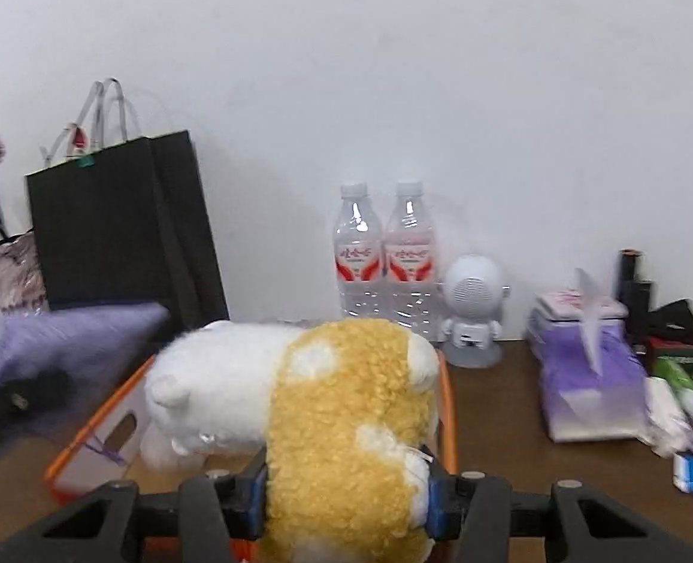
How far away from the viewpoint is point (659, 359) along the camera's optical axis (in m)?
0.445

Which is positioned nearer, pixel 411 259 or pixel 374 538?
pixel 374 538

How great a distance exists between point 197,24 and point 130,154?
208mm

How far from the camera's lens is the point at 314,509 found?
0.319 ft

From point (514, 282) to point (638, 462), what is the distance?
29.1cm

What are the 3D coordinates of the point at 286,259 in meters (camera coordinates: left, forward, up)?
(0.081, 0.606, 0.030)

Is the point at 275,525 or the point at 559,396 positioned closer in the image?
the point at 275,525

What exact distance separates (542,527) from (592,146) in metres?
0.540

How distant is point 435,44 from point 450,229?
0.783ft

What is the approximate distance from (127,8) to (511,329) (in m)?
0.726

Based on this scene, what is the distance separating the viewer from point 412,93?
0.507m

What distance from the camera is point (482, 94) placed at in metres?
0.494

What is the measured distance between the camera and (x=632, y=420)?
338 millimetres

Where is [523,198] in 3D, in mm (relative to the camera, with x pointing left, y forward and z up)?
(-221, 528, 110)

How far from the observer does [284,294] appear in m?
0.624

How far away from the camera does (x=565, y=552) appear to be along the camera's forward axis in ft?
0.196

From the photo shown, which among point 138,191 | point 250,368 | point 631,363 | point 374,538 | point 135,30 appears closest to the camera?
point 374,538

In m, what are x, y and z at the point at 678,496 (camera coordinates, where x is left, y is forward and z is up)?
(-0.296, 0.277, -0.175)

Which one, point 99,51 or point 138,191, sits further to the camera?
point 99,51

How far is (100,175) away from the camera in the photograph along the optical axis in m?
0.487

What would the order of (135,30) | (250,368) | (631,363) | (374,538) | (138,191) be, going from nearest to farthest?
(374,538)
(250,368)
(631,363)
(138,191)
(135,30)

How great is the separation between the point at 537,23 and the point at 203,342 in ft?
1.755

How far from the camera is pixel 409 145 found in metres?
0.530
